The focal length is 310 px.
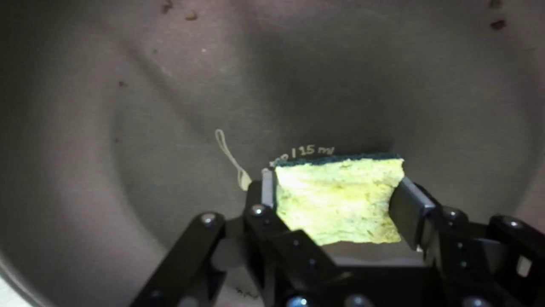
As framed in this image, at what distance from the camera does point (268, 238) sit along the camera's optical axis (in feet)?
0.331

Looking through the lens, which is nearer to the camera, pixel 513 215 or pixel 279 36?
pixel 279 36

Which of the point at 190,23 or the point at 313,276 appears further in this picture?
the point at 190,23

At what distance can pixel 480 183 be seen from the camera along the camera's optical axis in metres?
0.166

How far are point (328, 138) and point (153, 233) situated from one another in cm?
13.4

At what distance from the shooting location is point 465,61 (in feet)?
0.437

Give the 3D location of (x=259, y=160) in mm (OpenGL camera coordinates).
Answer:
(-7, -3, -172)

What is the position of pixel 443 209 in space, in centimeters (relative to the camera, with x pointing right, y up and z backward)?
(6.8, -2.2, -12.5)

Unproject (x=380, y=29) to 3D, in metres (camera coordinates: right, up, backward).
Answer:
(0.045, 0.052, -0.130)

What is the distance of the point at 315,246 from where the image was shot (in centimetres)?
9.5

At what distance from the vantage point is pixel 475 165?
160 mm

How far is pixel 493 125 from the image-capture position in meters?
0.148

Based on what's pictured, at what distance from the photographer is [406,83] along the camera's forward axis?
141mm

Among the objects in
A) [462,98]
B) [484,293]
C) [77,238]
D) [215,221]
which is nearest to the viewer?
[484,293]

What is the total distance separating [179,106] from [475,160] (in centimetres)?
15.3

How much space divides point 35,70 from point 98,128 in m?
0.040

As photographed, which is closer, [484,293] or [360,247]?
[484,293]

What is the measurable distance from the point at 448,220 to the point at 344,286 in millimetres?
64

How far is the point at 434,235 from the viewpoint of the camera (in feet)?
0.360

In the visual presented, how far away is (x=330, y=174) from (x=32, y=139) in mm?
148

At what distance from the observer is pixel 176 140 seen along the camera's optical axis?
0.559 ft

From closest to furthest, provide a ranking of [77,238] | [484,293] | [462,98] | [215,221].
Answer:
[484,293] < [215,221] < [462,98] < [77,238]

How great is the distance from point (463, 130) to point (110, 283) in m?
0.218
